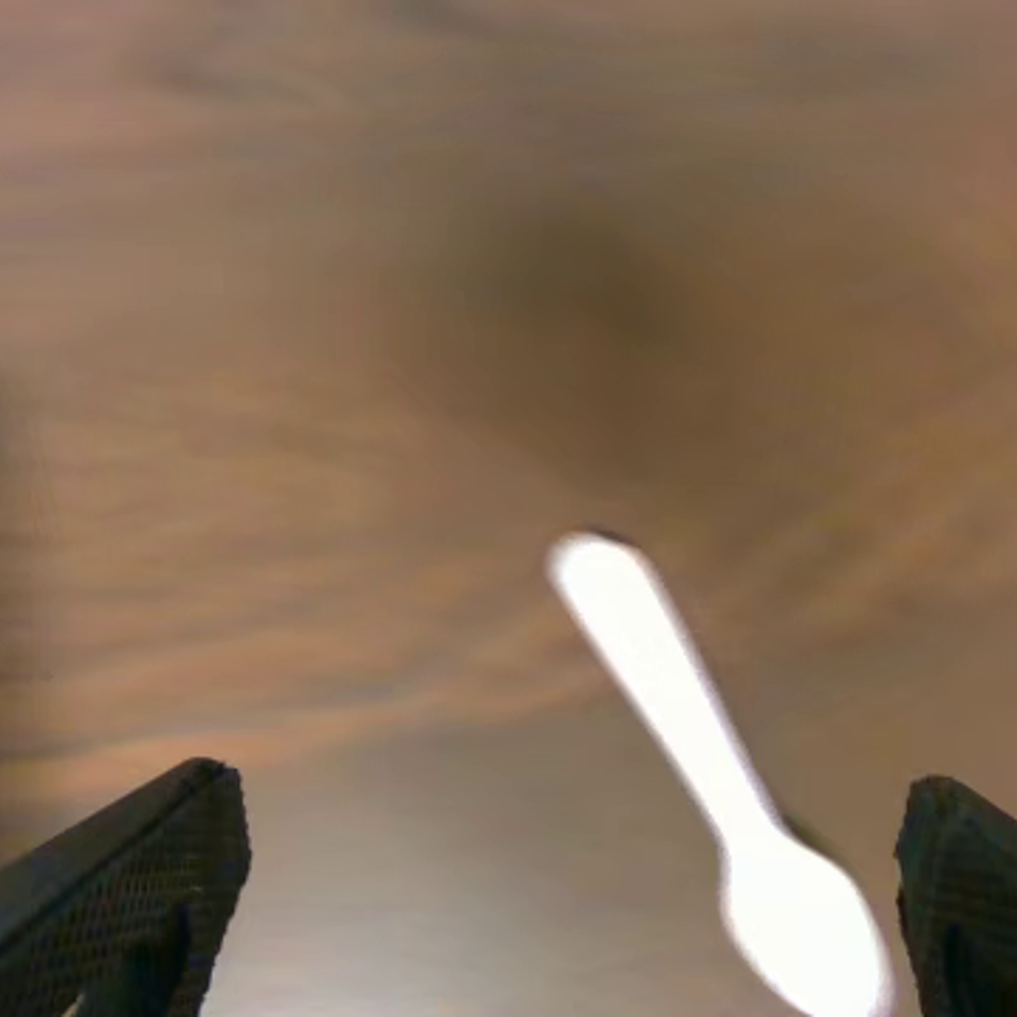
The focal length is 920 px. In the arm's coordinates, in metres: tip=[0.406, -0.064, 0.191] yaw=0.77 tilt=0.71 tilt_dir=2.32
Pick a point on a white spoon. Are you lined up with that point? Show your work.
White spoon: at (795, 913)
Spot straight below the gripper: (554, 791)
Offset right in the image ≈ 0.074 m
Offset up in the image ≈ -0.036 m
Image right, in the arm's axes = (cos(yaw), sin(yaw)) = (cos(0.77), sin(0.77)) = (0.718, 0.696)
Image up, in the arm's axes = (-sin(yaw), cos(yaw)) = (-0.696, 0.718)
Move = offset right × image right + offset up × image up = 0.074 × (0.718, 0.696) + (-0.036) × (-0.696, 0.718) = (0.078, 0.026) m
Goal = tip + move = (0.406, -0.064) + (0.078, 0.026) = (0.484, -0.038) m
Length of the move = √(0.078² + 0.026²) = 0.082 m
Lined up (within 0.02 m)? 0.082 ≥ 0.02, so no
